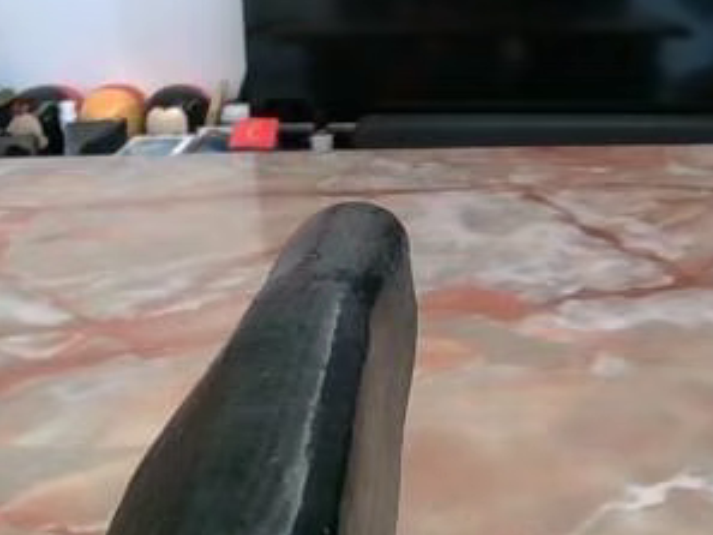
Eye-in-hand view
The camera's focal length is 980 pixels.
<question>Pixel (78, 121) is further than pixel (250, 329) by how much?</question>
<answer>Roughly 143.7 cm farther from the camera.</answer>
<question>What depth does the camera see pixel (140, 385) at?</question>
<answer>Maybe 44.0 cm.</answer>
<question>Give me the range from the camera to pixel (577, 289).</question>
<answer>50.7 cm or so.</answer>
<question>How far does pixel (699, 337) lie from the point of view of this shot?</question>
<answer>It's about 44.4 cm away.</answer>
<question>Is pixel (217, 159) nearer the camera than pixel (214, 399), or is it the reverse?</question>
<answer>Pixel (214, 399) sits closer.</answer>
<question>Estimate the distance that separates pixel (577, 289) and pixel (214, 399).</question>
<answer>I'd say 45.7 cm.</answer>
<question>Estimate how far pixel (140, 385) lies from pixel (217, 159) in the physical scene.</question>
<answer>About 44.0 cm, straight-line.</answer>
